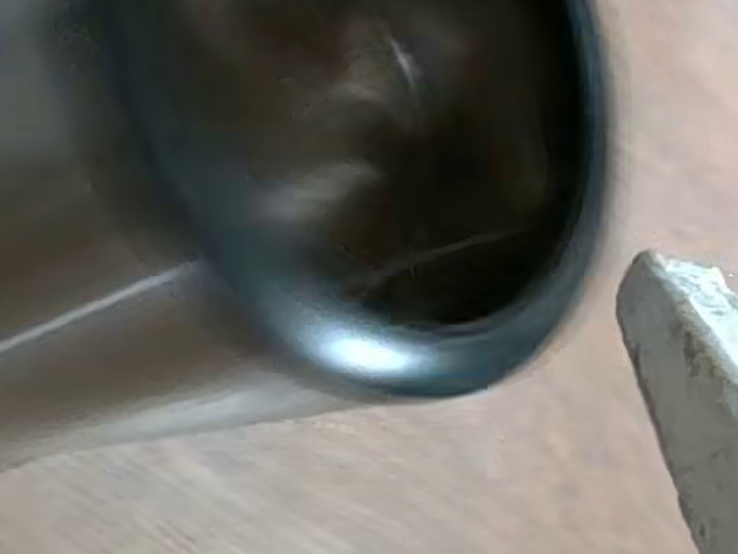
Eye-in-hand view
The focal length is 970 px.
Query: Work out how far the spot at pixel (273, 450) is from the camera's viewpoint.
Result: 619 mm
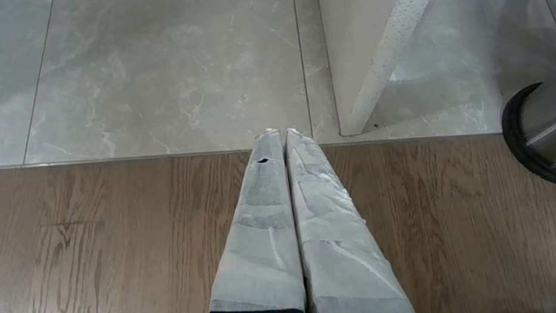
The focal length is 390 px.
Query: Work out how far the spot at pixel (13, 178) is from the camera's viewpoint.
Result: 748 mm
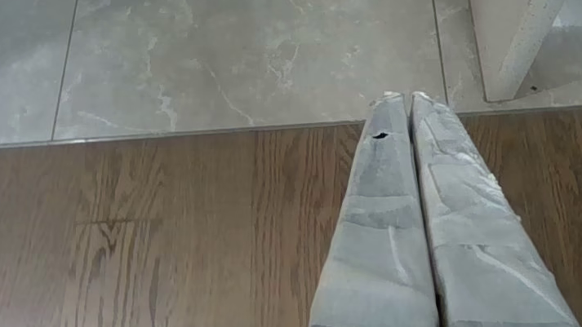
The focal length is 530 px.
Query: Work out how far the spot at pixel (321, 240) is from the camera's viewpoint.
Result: 740 mm
